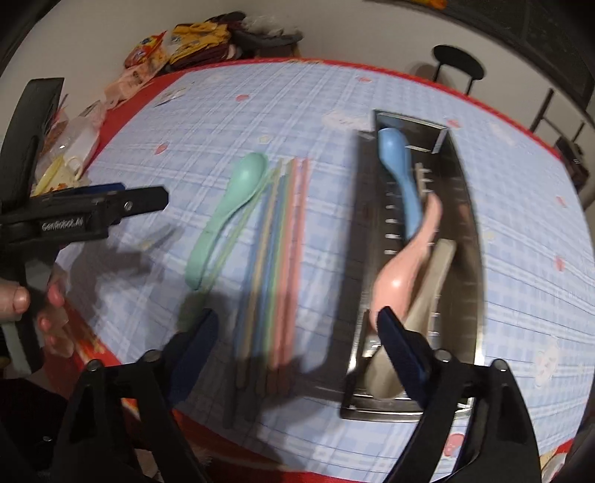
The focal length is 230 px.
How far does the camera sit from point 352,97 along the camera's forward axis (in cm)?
29.9

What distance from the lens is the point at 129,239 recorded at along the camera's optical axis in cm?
22.1

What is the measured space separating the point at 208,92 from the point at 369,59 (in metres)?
0.96

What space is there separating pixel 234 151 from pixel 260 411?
10.93 inches

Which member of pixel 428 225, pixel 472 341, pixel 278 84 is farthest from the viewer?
pixel 278 84

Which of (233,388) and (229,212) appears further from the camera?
(229,212)

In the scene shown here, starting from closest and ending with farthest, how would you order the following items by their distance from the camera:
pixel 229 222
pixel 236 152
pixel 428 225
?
1. pixel 428 225
2. pixel 229 222
3. pixel 236 152

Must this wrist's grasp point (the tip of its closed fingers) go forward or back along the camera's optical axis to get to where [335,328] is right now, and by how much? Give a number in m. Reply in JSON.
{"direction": "forward", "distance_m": 0.035}

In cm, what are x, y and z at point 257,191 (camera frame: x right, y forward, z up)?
(-3.9, 22.8, 5.7)

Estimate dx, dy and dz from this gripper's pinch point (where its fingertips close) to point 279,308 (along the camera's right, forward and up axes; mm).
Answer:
(-14, 42, -11)

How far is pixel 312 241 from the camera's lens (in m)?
0.20

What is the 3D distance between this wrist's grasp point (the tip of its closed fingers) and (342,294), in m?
0.06

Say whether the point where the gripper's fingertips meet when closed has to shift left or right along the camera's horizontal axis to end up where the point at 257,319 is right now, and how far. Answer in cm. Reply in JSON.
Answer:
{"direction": "left", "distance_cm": 3.2}

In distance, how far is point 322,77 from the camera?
0.34 meters

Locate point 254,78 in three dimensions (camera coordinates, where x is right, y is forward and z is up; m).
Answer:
(-0.083, 0.364, 0.339)

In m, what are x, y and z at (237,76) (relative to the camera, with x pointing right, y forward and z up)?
(-0.128, 0.384, 0.372)

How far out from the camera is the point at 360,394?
131mm

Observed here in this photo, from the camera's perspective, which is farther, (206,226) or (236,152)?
(236,152)

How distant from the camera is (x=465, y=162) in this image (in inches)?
8.92

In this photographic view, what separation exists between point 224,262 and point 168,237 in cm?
7.8

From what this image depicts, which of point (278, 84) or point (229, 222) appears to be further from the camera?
point (278, 84)

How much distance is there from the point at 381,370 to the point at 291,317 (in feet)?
0.26

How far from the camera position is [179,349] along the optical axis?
0.07 m

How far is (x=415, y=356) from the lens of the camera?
70mm

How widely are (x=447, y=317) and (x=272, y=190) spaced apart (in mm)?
203

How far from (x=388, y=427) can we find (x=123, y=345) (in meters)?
0.25

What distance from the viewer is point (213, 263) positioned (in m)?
0.20
